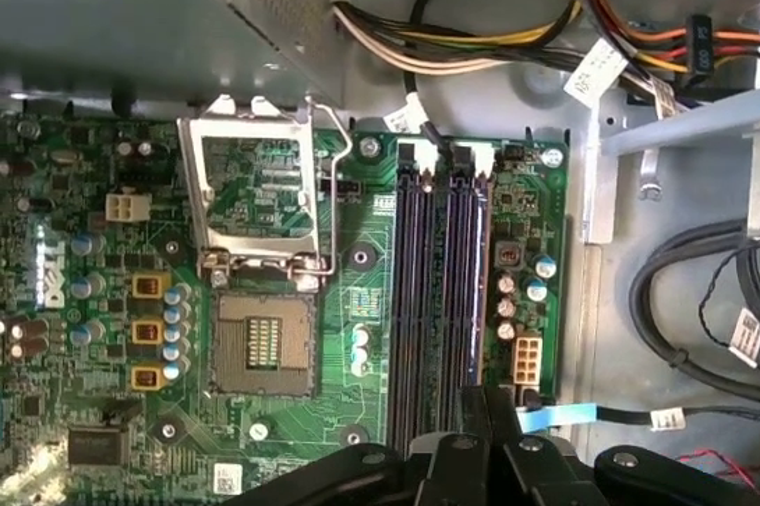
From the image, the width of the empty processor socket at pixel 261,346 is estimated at 0.040 meters.
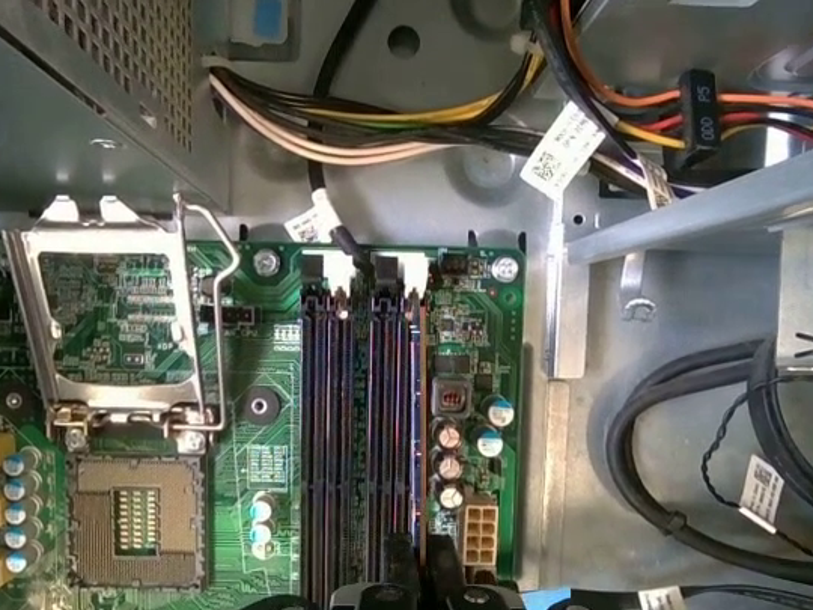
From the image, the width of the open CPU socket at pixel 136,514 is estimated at 0.040 meters.
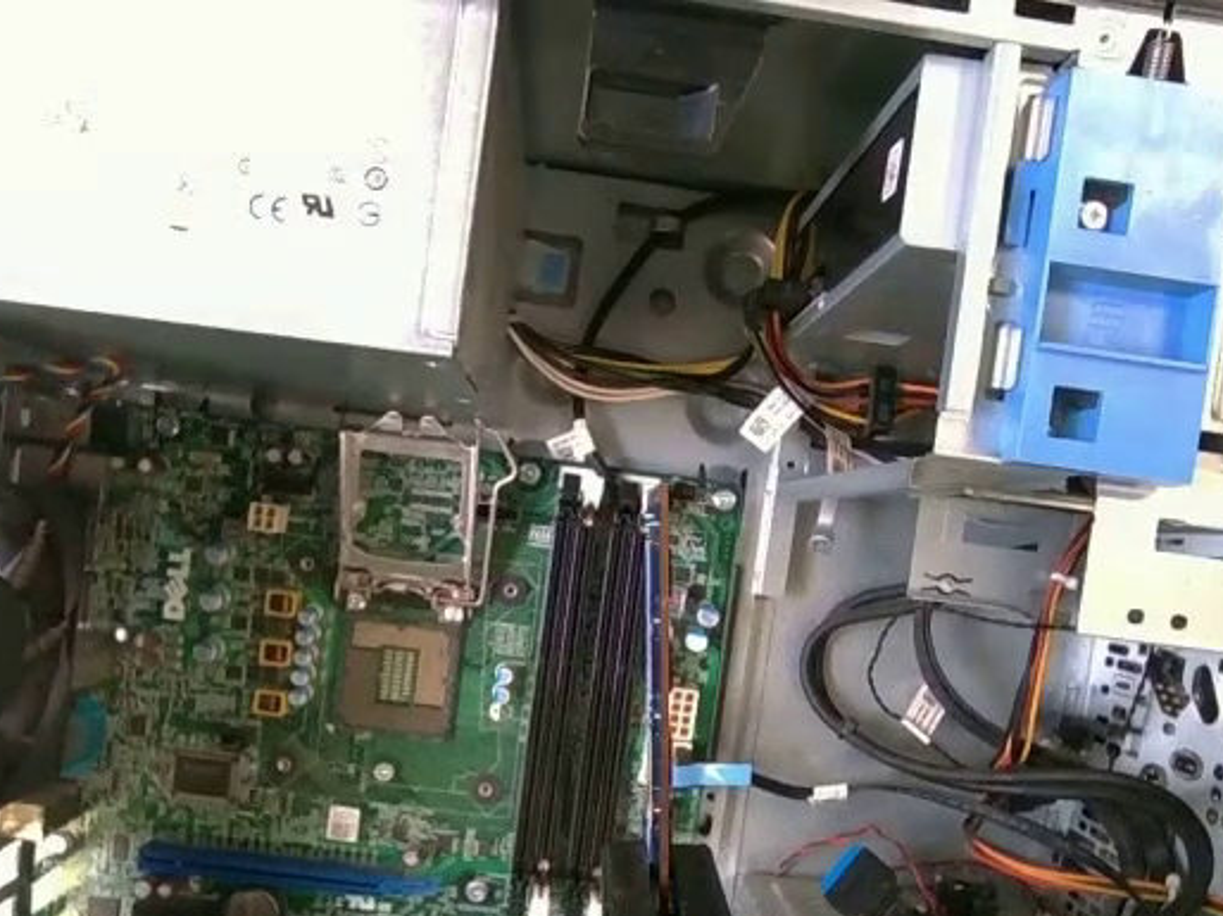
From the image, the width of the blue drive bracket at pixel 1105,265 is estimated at 0.044 meters.
